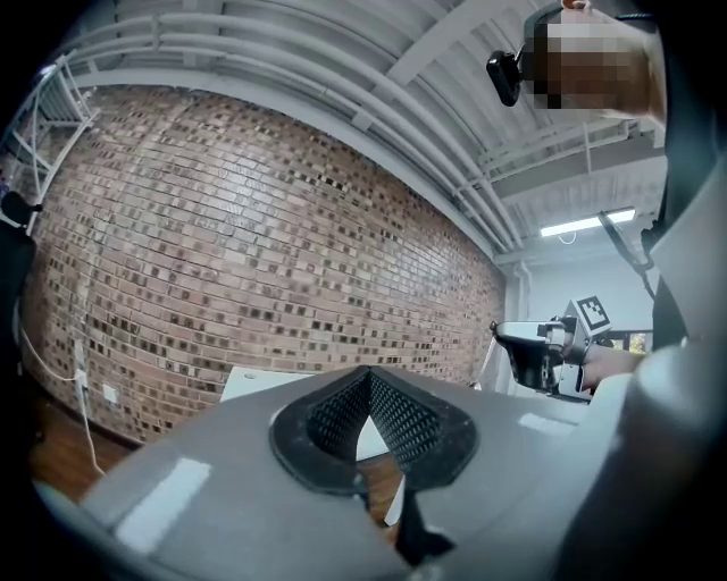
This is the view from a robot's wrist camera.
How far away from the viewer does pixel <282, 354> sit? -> Roughly 823mm
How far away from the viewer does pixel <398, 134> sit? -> Roughly 1065mm
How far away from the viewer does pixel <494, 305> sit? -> Roughly 2444mm
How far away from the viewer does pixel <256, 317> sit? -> Roughly 770mm
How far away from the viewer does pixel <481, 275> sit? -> Roughly 2161mm
